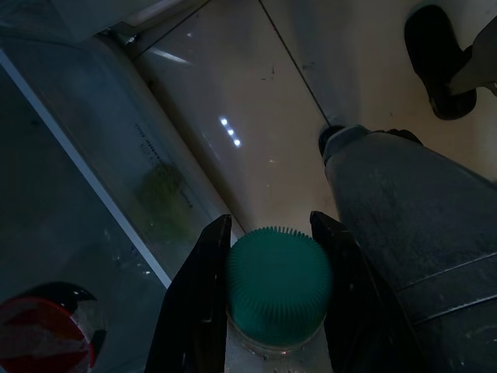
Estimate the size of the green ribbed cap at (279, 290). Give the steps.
Physical size ≈ 3.1 cm
Edge pixels: (279, 228), (279, 346)
Size in pixels = 346 − 228 = 118 px
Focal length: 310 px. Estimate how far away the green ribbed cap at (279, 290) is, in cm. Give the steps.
Depth = focal length × physical size ÷ size in pixels = 310 × 3.1 ÷ 118 = 8.1 cm
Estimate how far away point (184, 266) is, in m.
0.082
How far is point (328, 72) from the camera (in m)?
0.589
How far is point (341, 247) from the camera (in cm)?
8.3
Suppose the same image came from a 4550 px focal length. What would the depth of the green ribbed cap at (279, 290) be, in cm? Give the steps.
Depth = focal length × physical size ÷ size in pixels = 4550 × 3.1 ÷ 118 = 119.5 cm
